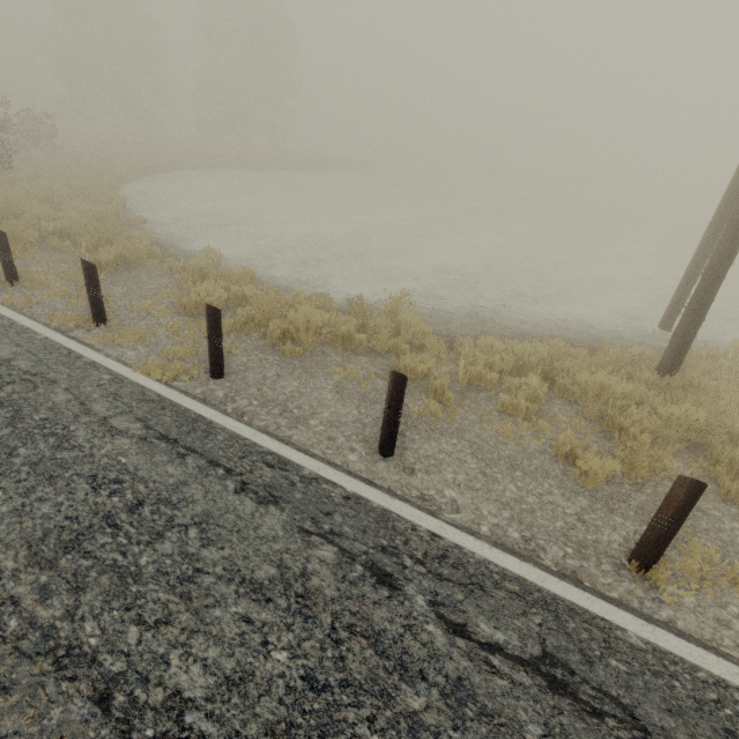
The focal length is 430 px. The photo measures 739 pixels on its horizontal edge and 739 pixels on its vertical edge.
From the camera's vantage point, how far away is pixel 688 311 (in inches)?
267

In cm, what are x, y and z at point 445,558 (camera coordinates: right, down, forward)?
(60, 151, 348)

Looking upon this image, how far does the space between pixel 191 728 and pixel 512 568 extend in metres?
2.45

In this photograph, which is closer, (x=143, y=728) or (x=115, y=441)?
(x=143, y=728)

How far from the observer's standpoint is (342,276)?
1139 centimetres

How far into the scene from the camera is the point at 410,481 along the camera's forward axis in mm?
4409

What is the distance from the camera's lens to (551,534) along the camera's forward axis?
4060mm

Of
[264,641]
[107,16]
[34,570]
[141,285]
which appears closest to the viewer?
[264,641]

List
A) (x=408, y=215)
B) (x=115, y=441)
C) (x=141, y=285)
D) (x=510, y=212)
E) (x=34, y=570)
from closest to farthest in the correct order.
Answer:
(x=34, y=570), (x=115, y=441), (x=141, y=285), (x=408, y=215), (x=510, y=212)

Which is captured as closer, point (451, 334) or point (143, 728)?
point (143, 728)

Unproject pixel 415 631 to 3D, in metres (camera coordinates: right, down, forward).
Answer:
(0.30, 1.74, 2.89)

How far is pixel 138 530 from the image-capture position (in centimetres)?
327

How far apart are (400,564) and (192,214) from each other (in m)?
16.7

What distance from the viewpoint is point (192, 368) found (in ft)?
18.8

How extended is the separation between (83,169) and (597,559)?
24340 mm

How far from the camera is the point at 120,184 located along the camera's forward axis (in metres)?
20.2

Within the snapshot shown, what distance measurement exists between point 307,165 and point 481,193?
49.3 feet

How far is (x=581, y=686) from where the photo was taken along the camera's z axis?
2740 mm

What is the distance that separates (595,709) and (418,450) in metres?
2.67

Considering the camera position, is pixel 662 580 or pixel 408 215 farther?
pixel 408 215

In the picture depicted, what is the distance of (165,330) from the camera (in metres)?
6.83
